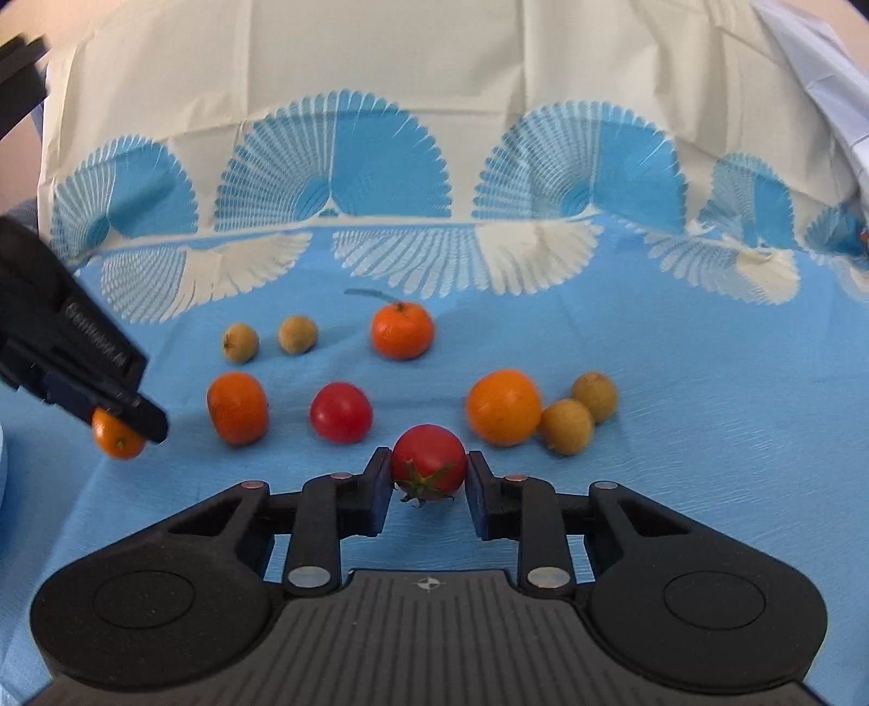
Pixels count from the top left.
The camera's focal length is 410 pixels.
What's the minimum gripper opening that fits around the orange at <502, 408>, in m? 0.035
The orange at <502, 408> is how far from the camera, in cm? 18.1
